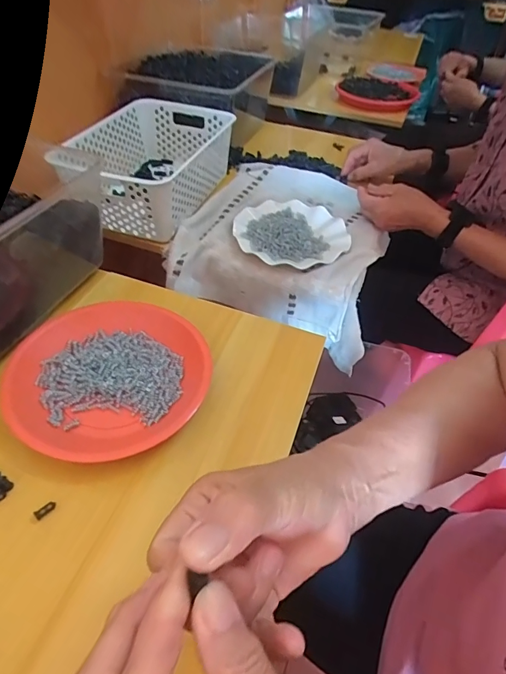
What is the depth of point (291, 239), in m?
0.673
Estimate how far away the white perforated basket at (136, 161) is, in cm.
75.2
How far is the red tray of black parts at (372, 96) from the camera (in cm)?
129.9
